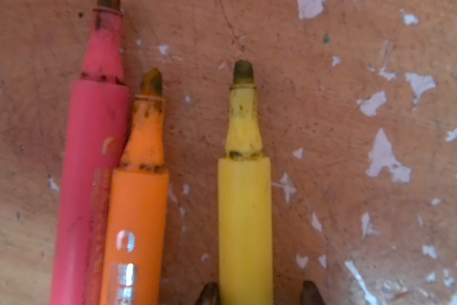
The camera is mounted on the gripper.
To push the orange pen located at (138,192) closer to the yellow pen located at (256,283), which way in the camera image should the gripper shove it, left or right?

Right

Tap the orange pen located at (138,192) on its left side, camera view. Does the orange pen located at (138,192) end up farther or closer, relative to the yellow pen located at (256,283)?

Closer

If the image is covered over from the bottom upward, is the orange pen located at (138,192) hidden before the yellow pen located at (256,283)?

No

